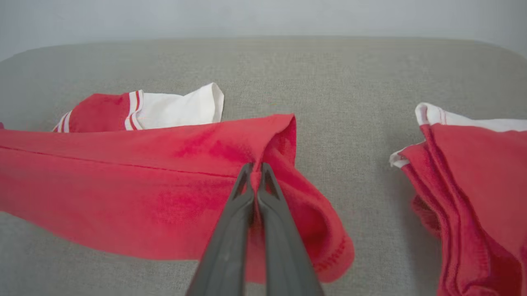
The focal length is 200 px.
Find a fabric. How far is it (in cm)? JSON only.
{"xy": [136, 110], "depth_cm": 23.8}
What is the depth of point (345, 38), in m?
0.315
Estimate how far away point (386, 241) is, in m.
0.169
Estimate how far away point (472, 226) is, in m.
0.117
